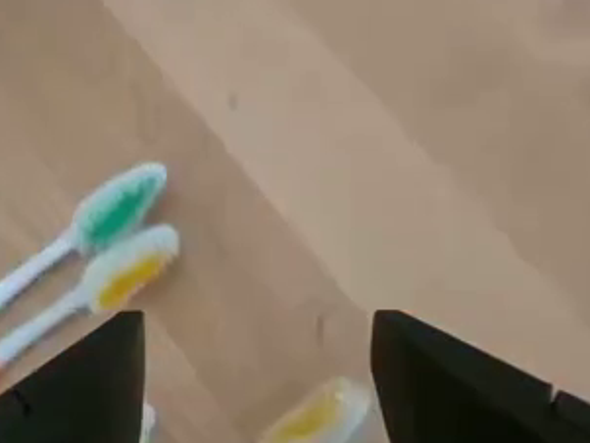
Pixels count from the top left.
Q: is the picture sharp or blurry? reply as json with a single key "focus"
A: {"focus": "blurry"}
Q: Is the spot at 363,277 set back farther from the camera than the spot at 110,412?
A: Yes.
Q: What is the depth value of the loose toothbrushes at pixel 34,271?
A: 0.177 m.
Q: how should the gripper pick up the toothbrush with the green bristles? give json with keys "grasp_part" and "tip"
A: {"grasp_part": "handle", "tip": "close gently across the handle, keep off the bristles and avoid bumping the brush right beside it"}
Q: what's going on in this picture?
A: a few toothbrushes with green or yellow in their bristles are lying on a wood-look surface, with dark gripper fingers at the bottom of the view.
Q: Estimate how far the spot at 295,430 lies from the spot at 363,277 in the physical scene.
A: 0.046 m.
